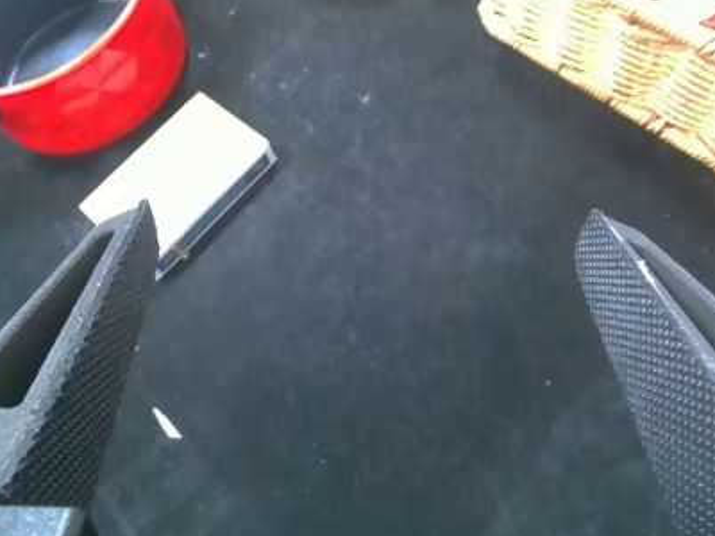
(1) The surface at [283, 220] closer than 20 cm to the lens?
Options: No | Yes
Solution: No
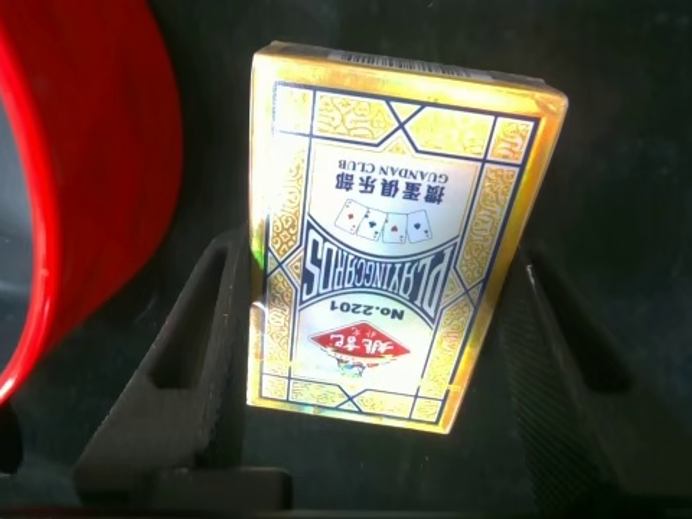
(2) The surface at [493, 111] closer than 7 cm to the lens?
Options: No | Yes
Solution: No
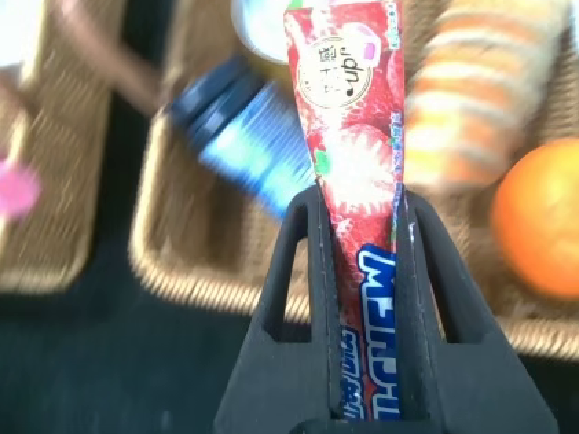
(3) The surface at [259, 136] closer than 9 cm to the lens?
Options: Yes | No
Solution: No
